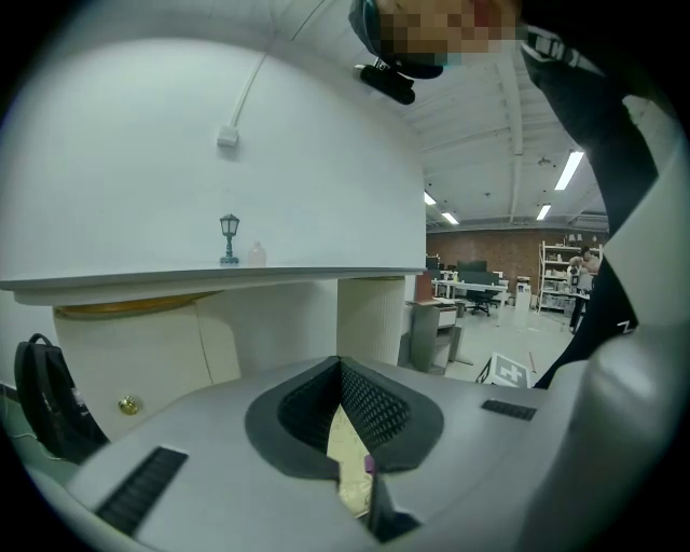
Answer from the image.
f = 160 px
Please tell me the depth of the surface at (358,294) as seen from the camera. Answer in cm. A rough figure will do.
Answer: It's about 57 centimetres away.
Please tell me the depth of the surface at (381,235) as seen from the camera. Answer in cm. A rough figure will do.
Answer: It's about 117 centimetres away.
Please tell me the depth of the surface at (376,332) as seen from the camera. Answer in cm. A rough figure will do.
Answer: It's about 56 centimetres away.
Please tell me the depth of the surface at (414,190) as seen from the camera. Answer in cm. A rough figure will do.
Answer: It's about 152 centimetres away.
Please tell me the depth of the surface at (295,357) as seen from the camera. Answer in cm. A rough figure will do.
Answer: It's about 82 centimetres away.
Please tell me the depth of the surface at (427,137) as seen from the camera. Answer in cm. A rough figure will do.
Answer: It's about 165 centimetres away.
